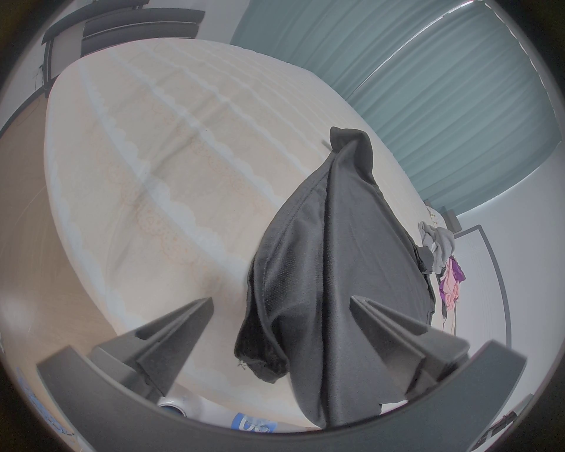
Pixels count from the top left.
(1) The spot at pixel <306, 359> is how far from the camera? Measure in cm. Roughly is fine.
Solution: 10 centimeters
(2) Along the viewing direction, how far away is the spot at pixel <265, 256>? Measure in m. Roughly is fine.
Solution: 0.11 meters
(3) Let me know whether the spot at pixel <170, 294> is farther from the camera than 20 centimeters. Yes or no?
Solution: No
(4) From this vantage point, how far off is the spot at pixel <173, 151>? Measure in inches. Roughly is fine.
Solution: 4 inches
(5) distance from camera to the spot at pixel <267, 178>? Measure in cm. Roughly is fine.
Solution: 15 centimeters
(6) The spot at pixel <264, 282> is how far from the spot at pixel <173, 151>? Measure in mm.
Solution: 134 millimeters
